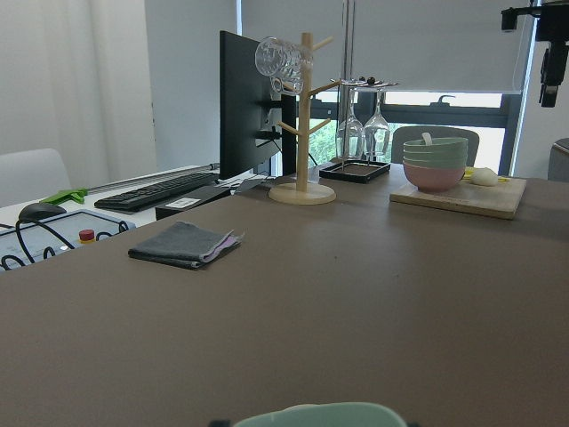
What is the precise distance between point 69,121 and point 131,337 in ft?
7.605

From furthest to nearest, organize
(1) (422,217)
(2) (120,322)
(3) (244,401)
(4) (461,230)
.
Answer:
(1) (422,217) → (4) (461,230) → (2) (120,322) → (3) (244,401)

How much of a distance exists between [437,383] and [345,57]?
1113 millimetres

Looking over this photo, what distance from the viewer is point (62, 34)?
220.3cm

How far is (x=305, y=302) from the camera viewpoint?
471mm

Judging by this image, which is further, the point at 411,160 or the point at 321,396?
the point at 411,160

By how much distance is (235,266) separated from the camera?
560mm

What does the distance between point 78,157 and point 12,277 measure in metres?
2.099

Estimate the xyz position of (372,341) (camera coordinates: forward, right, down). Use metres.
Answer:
(0.401, 0.084, 0.121)

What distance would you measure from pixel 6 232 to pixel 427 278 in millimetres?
837

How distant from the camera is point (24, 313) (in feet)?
1.444

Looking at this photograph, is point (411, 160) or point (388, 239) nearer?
point (388, 239)

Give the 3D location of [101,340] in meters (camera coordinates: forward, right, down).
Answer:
(0.398, -0.177, 0.120)

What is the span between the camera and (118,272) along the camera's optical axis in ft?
1.767

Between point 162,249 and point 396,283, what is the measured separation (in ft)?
1.059

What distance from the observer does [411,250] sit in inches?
24.42

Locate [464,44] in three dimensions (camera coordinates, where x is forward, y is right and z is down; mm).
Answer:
(2086, 907, -865)

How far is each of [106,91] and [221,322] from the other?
2266 millimetres

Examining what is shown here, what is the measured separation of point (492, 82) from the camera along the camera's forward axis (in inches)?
82.15

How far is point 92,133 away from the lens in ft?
7.760

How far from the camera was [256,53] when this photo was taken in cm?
77.7

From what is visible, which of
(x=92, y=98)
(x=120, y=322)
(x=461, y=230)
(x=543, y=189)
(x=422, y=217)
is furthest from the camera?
(x=92, y=98)

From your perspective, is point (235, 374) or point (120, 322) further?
point (120, 322)
